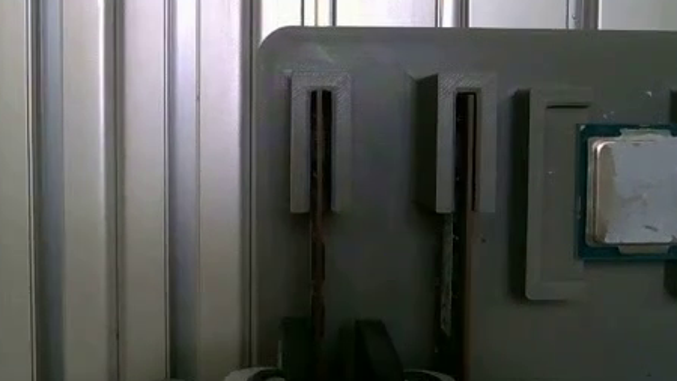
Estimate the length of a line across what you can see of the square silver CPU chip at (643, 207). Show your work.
Physical span ≈ 3.4 cm
Endpoints: (643, 128), (643, 255)
Apparent span = 255 - 128 = 127 px
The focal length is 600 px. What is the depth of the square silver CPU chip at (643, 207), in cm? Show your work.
Distance = focal length * physical span / apparent span = 600 * 3.4 / 127 = 16.1 cm
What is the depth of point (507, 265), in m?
0.168
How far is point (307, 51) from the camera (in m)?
0.165
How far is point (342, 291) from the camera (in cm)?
16.6
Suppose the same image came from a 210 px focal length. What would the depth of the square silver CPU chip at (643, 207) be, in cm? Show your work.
Distance = focal length * physical span / apparent span = 210 * 3.4 / 127 = 5.6 cm
